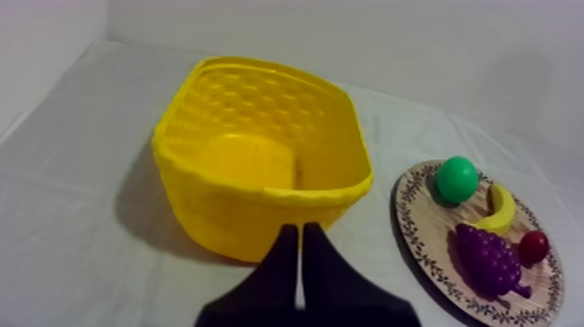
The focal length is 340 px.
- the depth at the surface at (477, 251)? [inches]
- The camera is 13.8 in from the surface at (477, 251).
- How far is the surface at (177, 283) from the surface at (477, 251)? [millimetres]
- About 336 mm apart.
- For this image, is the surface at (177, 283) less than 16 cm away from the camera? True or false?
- false
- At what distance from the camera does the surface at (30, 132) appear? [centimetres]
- I'd say 36.7 cm.
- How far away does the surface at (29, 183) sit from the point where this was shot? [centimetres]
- Maybe 30.8 cm.
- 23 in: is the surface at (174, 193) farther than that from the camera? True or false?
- false
